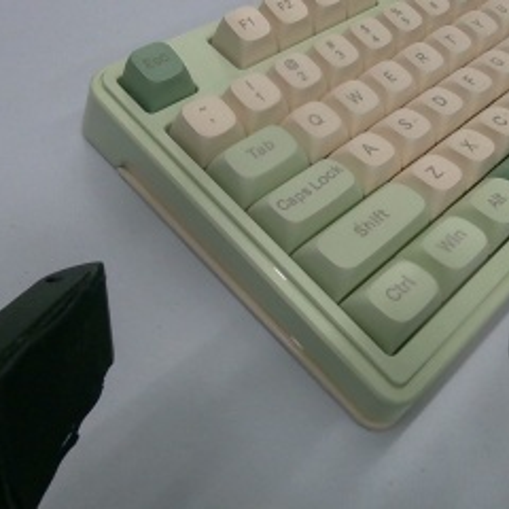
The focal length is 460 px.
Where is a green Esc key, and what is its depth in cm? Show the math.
Position in the image: (158, 83)
Edges: (138, 48), (168, 104)
Apparent span = sqrt((168 - 138)^2 + (104 - 48)^2) = 64 px
Real span: about 2.0 cm
Depth = focal length * real span / apparent span = 460 * 2.0 / 64 = 14.4 cm
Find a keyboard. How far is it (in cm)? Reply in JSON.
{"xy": [370, 145], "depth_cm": 14.4}
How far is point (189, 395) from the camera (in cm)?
12.8
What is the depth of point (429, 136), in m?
0.150
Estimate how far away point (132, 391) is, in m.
0.127
